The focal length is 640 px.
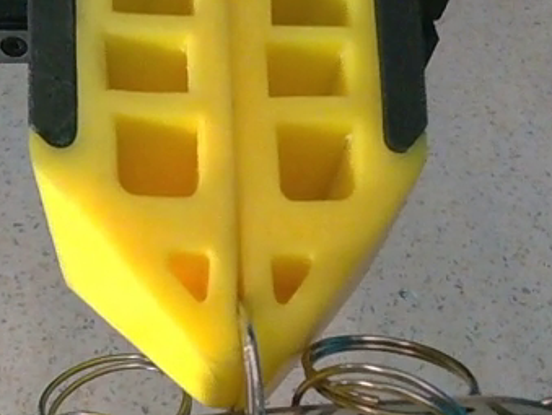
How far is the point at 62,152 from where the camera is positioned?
7.5cm

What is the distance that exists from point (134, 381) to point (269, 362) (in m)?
0.25

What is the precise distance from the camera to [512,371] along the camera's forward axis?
341mm

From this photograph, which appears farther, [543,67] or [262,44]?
[543,67]

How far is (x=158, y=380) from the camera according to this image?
30.5cm

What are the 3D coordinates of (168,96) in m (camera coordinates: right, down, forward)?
(-0.014, -0.014, 0.079)

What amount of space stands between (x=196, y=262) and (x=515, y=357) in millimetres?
312

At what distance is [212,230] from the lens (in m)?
0.08

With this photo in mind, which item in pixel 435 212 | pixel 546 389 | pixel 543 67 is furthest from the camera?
pixel 543 67

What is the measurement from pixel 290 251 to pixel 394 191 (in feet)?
0.05

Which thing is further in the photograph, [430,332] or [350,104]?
[430,332]

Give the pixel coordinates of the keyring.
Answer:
(249, 376)

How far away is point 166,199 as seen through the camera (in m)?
0.08

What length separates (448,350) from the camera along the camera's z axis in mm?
343

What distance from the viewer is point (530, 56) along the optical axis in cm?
50.7

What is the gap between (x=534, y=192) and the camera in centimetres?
42.2

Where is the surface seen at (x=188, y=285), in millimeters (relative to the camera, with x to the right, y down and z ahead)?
(-11, 10, 78)

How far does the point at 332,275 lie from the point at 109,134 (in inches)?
1.27
